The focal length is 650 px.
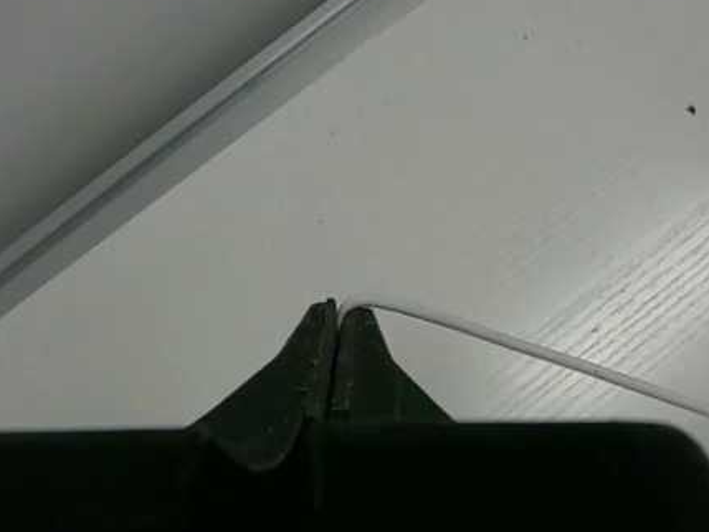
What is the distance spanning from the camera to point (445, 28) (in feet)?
1.117

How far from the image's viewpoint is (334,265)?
326mm

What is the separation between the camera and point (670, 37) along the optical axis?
32.2 centimetres

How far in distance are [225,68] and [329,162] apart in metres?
0.087

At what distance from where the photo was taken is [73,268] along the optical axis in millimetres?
346

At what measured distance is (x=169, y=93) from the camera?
35.4cm

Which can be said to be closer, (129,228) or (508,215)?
(508,215)

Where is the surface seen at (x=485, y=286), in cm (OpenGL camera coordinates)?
(6.3, -1.0, -31.4)

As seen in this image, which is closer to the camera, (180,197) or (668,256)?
(668,256)

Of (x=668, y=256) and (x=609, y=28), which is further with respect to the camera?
(x=609, y=28)

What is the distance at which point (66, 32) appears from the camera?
28.1cm

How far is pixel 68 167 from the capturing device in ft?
1.161

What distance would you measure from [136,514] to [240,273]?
0.994 feet

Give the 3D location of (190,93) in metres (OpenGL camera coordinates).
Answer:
(-0.092, 0.098, -0.363)

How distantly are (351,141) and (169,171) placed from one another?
0.326 feet

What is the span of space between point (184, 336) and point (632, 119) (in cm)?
25.0

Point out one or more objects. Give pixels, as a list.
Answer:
- white cable [582,370]

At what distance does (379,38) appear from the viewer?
34.5 cm
